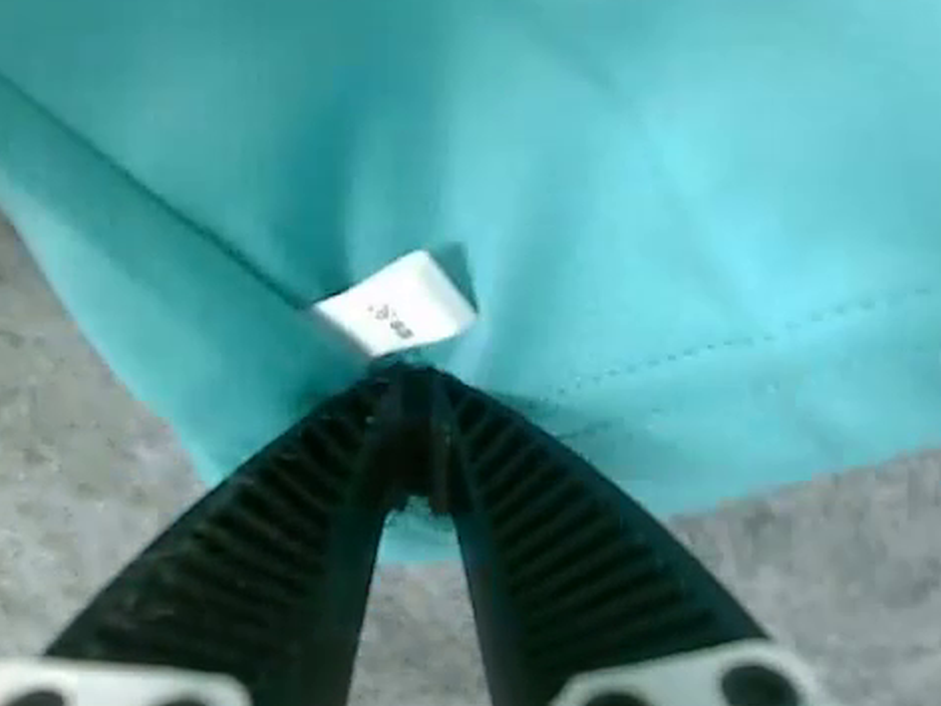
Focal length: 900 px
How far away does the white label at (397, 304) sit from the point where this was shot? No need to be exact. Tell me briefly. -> The white label at (397, 304) appears at a camera distance of 5 inches.
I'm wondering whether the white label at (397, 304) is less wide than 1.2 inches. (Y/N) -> Y
